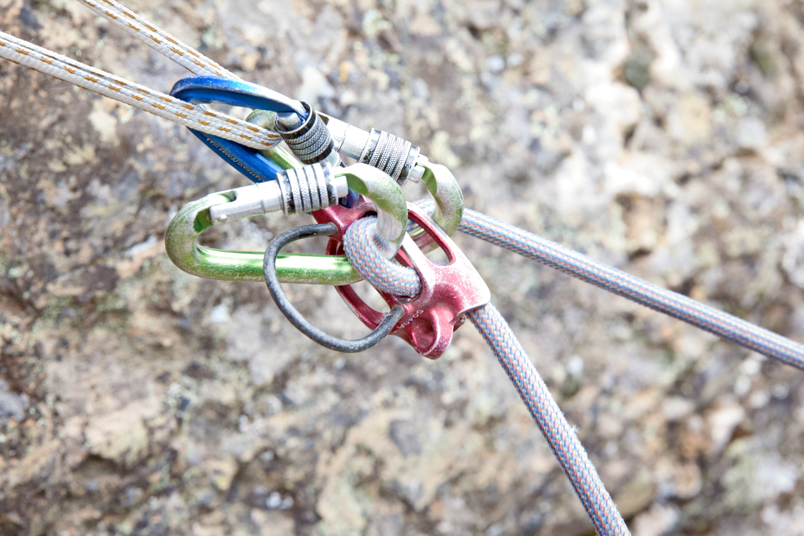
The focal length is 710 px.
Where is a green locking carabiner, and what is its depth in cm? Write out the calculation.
Position in the image: (285, 262)
Endpoints: (167, 253), (406, 217)
Apparent size = sqrt((406 - 167)^2 + (253 - 217)^2) = 242 px
True size: about 10.5 cm
Distance from the camera = focal length * true size / apparent size = 710 * 10.5 / 242 = 30.8 cm
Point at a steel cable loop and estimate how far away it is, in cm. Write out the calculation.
Position in the image: (297, 315)
Endpoints: (268, 244), (366, 349)
Apparent size = sqrt((366 - 268)^2 + (349 - 244)^2) = 144 px
True size: about 6.1 cm
Distance from the camera = focal length * true size / apparent size = 710 * 6.1 / 144 = 30.1 cm
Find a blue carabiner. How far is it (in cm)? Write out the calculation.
Position in the image: (236, 99)
Endpoints: (199, 76), (283, 170)
Apparent size = sqrt((283 - 199)^2 + (170 - 76)^2) = 126 px
True size: about 5.5 cm
Distance from the camera = focal length * true size / apparent size = 710 * 5.5 / 126 = 31.0 cm
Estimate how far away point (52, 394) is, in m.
0.421
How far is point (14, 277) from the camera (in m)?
0.403
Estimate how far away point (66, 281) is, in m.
0.419
